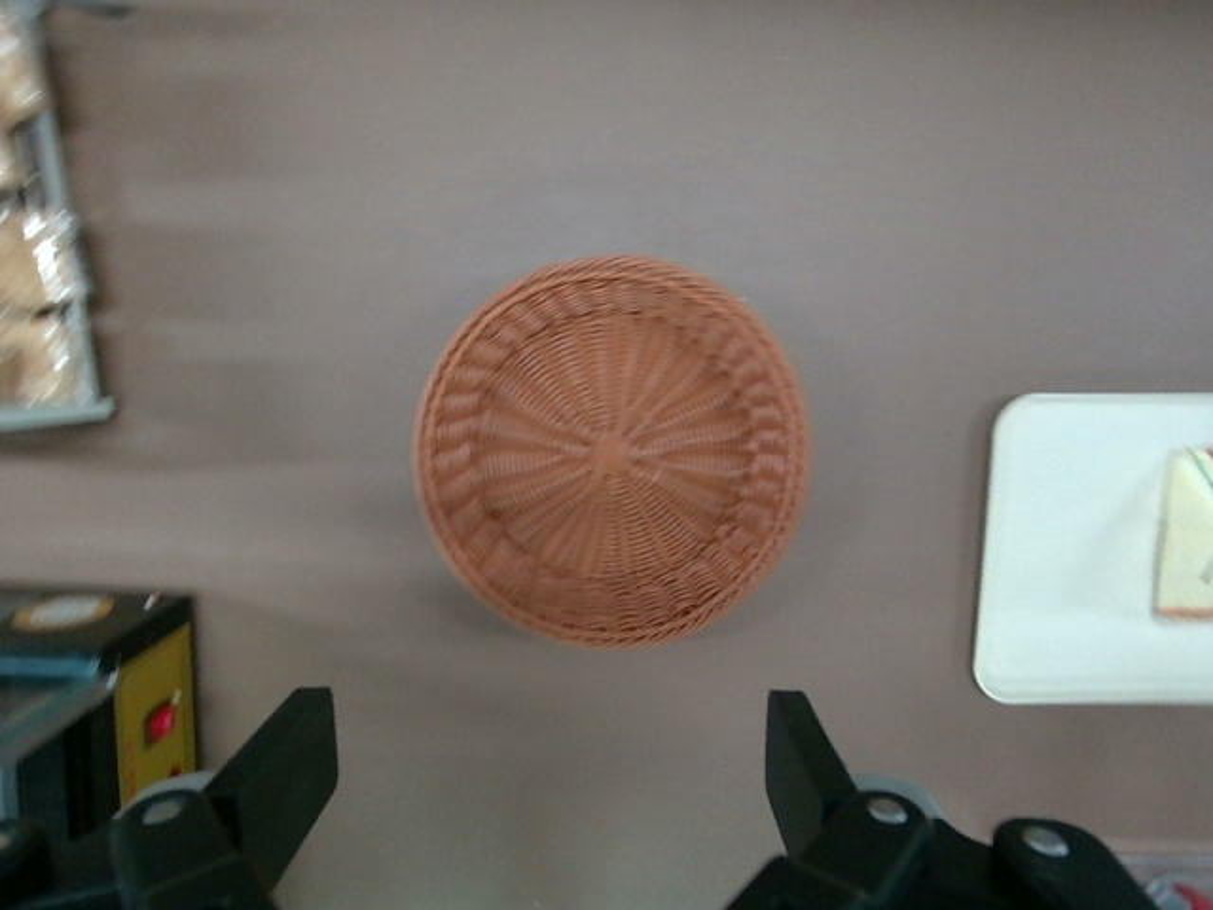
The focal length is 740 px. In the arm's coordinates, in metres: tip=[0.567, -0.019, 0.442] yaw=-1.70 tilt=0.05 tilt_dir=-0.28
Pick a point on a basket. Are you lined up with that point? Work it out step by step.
Basket: pixel (613, 450)
Where the gripper would land: (590, 465)
Offset right in the image ~ 0.018 m
Offset up in the image ~ 0.012 m
Image right, in the arm's axes = (cos(yaw), sin(yaw)) = (cos(-1.70), sin(-1.70)) = (-0.129, -0.992)
Image up, in the arm's axes = (-sin(yaw), cos(yaw)) = (0.992, -0.129)
Move = offset right * image right + offset up * image up = 0.018 * (-0.129, -0.992) + 0.012 * (0.992, -0.129) = (0.010, -0.019) m
Target = tip + move = (0.567, -0.019) + (0.010, -0.019) = (0.577, -0.038) m
Length of the move = sqrt(0.010**2 + (-0.019)**2) = 0.021 m
Lined up (within 0.02 m)? 0.021 >= 0.02, so no
